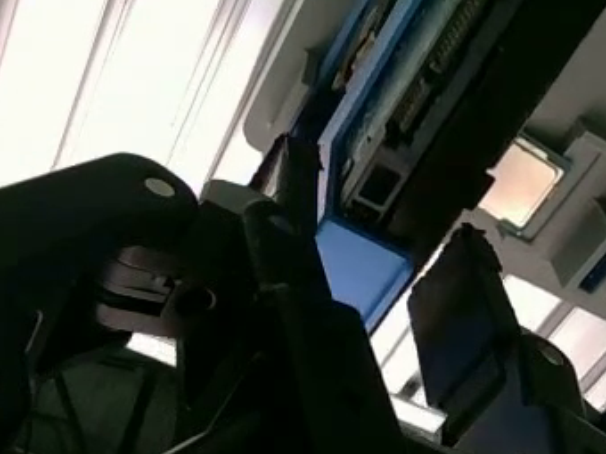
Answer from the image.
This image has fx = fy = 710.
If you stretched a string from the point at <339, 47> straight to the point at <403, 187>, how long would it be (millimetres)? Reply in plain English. I get 129 millimetres.
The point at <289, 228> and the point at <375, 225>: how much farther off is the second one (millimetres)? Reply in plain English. Approximately 29 millimetres.
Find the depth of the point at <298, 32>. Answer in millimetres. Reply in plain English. Maybe 276 millimetres.
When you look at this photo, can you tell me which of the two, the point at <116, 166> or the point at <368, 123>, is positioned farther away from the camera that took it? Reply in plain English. It's the point at <368, 123>.
